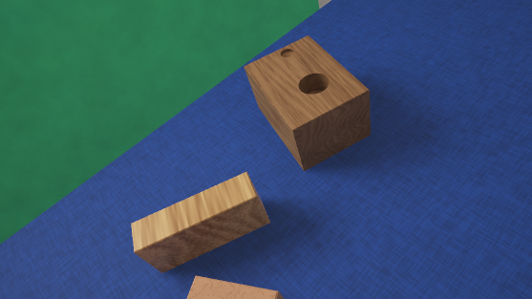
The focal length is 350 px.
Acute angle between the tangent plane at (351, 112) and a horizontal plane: 90°
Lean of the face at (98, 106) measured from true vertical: 0°
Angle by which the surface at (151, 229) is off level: 0°
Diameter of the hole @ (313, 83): 3.0 cm
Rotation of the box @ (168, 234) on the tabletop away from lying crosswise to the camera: 20°
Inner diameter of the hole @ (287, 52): 1.5 cm
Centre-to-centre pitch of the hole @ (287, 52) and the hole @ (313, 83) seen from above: 6.2 cm
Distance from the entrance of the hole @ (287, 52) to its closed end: 0.4 cm
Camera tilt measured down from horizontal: 48°
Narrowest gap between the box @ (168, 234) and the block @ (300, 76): 5.2 cm
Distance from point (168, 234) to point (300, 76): 19.1 cm
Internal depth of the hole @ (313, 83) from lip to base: 2.3 cm
